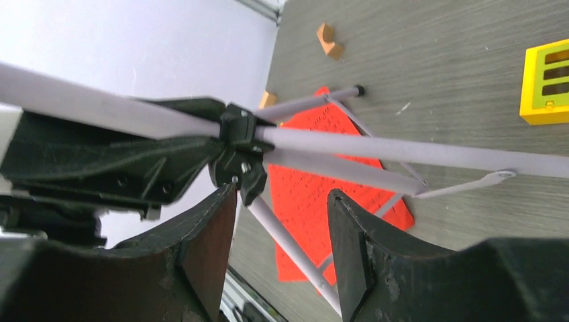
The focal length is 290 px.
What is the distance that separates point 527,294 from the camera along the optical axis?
3.1 cm

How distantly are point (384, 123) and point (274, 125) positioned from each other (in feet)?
0.93

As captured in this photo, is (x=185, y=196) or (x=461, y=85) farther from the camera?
(x=185, y=196)

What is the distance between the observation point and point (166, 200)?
0.695ft

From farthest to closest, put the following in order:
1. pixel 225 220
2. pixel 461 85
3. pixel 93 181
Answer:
pixel 461 85
pixel 93 181
pixel 225 220

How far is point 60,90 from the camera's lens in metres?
0.14

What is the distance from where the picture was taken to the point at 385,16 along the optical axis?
460 millimetres

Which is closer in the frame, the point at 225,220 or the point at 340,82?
the point at 225,220

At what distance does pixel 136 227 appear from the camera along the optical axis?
0.68 m

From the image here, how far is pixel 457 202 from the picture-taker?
317mm

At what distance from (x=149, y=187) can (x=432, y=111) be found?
33.3cm

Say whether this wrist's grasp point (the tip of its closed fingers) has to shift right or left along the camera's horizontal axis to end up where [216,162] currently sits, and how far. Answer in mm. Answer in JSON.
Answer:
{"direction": "left", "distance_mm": 41}

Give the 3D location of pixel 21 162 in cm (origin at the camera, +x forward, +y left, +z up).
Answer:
(16.2, 15.0, -0.1)

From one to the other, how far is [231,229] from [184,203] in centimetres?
65.5

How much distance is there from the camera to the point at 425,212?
0.34 meters

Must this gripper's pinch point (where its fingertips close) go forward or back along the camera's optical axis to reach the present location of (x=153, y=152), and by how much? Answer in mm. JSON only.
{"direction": "forward", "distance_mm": 22}

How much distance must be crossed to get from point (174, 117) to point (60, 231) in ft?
0.62

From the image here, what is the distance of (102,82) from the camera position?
62.1 centimetres

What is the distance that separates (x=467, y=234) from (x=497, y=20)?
239 mm

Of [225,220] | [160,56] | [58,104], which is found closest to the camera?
[225,220]

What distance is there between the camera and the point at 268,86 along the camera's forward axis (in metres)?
0.75

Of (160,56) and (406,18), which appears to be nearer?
(406,18)

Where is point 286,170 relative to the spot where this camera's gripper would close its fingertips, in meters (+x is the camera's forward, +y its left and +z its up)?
(0.430, -0.003, 0.000)

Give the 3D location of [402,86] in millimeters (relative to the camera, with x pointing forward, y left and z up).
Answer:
(407, -164, 107)

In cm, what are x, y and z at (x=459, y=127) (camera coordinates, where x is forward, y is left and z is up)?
(33.1, -19.9, 4.0)

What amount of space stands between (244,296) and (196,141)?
560 mm

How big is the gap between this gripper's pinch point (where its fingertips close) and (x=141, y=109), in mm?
93
